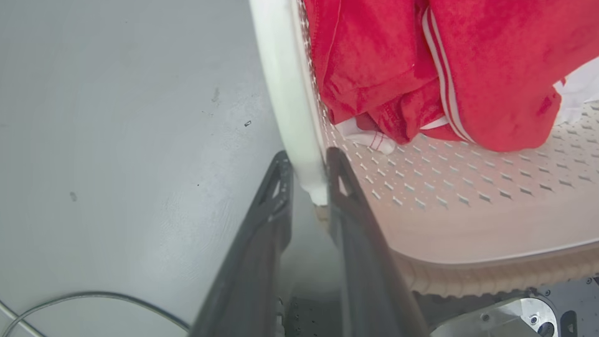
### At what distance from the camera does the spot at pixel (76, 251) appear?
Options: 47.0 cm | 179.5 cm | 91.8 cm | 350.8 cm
47.0 cm

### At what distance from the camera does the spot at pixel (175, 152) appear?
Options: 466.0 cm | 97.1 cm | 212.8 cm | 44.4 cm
44.4 cm

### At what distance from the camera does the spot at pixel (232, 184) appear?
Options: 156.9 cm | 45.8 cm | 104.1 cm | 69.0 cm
45.8 cm

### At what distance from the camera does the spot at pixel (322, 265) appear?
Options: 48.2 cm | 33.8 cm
48.2 cm

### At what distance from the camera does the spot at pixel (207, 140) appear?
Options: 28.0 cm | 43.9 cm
43.9 cm

